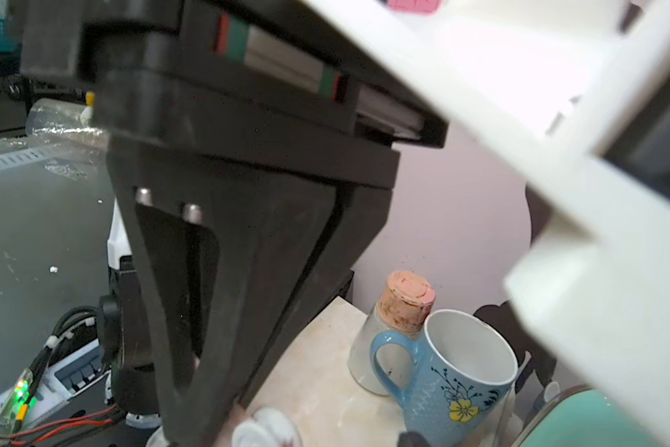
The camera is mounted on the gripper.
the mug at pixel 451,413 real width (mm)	112
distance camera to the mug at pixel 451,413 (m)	0.37
